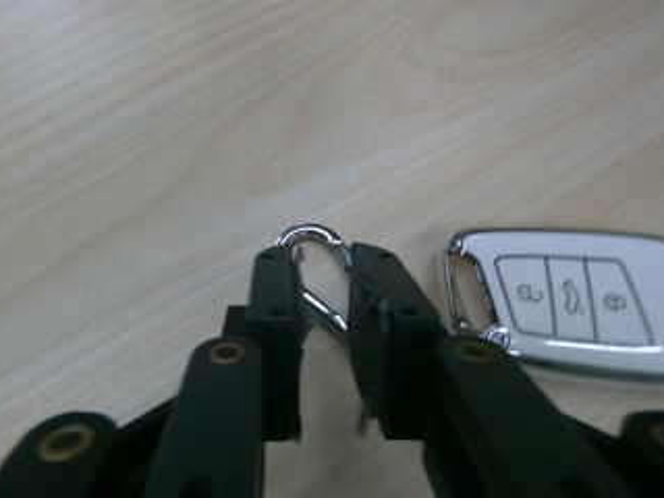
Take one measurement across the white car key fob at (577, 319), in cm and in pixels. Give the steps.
Actual span ≈ 3.5 cm
Endpoints: (574, 370), (583, 233)
Span in pixels = sqrt((583 - 574)^2 + (370 - 233)^2) = 137 px
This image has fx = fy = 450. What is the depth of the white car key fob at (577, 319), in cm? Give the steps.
Depth = focal length * actual span / span in pixels = 450 * 3.5 / 137 = 11.5 cm
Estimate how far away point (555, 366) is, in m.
0.110
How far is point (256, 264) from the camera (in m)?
0.096
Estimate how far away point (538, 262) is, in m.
0.114
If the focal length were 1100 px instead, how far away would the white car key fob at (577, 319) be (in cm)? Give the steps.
Depth = focal length * actual span / span in pixels = 1100 * 3.5 / 137 = 28.1 cm
